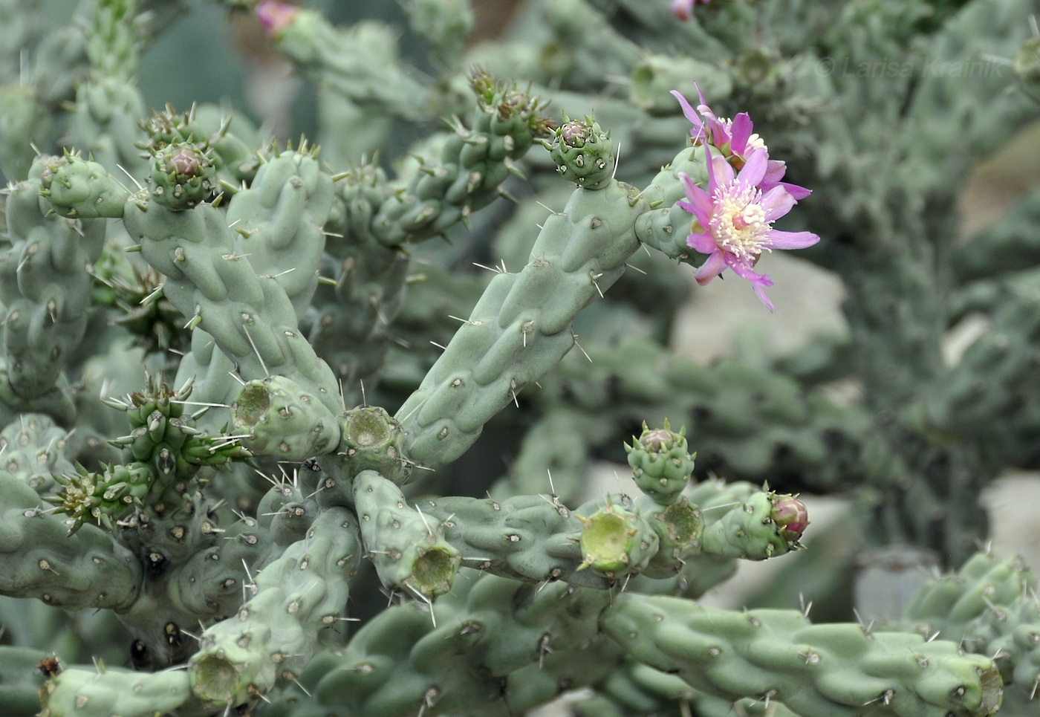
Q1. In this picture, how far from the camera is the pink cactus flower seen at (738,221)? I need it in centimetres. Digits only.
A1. 55.9

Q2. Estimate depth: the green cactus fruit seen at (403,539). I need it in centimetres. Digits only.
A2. 53.1

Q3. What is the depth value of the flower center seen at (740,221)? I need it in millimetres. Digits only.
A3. 560

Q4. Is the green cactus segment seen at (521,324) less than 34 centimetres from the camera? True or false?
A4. False

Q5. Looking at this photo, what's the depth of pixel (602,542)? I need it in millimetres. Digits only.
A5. 552

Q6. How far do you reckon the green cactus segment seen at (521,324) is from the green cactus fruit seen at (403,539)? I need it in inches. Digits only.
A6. 3.6

